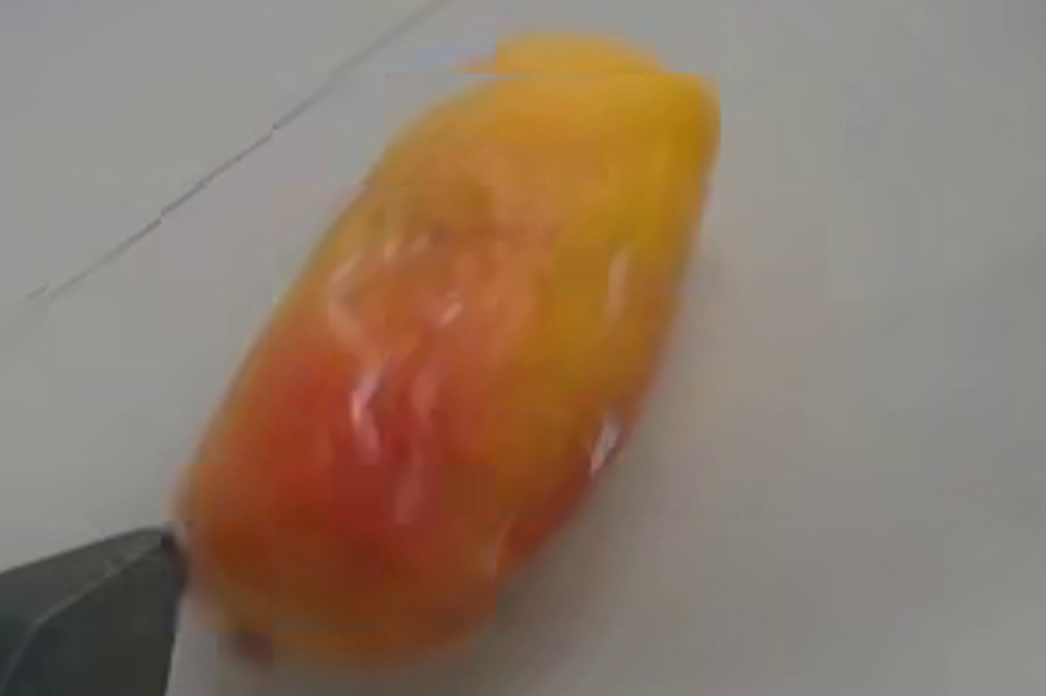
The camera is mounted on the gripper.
Input: Tell me the width of the mango in the real world. Round it.
Output: Approx. 0.05m
Input: At what distance from the camera does the mango appear? Round it.
Output: Approx. 0.18m
Input: Along its longest axis, how long is the mango? Round it.
Output: Approx. 0.11m
